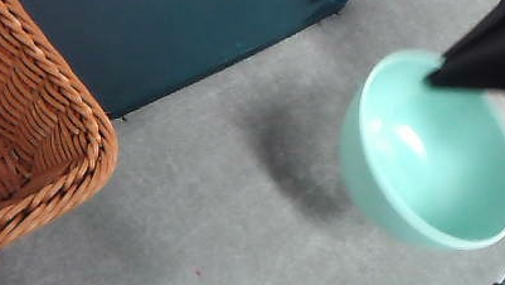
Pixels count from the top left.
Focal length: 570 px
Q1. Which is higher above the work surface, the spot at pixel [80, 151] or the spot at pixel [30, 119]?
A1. spot at pixel [80, 151]

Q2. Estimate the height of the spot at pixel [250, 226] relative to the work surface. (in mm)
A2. 0

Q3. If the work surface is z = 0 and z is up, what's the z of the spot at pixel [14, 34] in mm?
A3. 60

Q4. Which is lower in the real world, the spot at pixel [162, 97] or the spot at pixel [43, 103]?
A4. spot at pixel [162, 97]

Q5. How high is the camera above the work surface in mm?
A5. 336

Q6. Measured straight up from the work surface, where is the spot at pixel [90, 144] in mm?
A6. 60

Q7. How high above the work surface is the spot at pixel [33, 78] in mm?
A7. 53

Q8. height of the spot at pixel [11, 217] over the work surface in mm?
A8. 62

